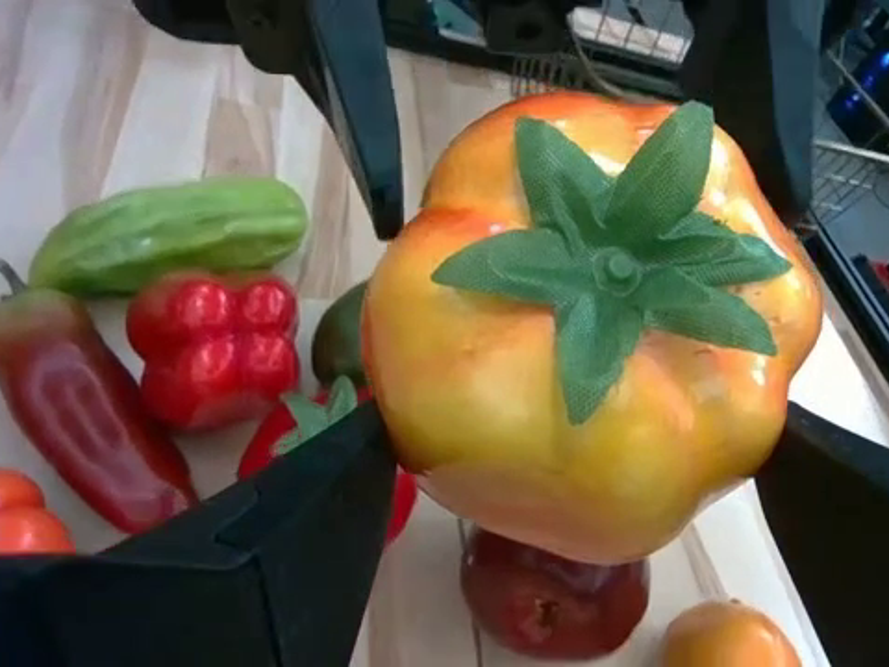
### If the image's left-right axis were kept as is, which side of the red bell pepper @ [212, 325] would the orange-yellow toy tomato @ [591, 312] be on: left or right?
Right

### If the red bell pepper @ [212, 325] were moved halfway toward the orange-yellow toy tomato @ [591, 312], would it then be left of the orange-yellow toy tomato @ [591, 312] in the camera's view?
Yes

